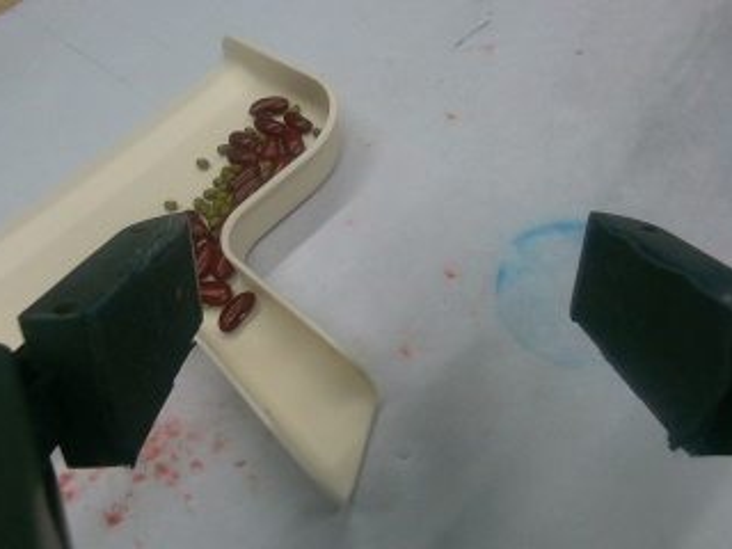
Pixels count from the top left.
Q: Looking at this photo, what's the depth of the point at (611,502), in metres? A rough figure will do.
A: 0.12 metres.
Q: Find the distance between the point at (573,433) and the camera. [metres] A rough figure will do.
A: I'd estimate 0.13 metres.
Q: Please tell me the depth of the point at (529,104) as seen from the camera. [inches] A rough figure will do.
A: 8 inches from the camera.
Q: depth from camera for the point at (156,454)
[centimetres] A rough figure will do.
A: About 14 centimetres.
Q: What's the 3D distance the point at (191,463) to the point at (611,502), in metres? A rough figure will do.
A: Best guess: 0.11 metres.
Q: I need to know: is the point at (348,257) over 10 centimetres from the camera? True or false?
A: True
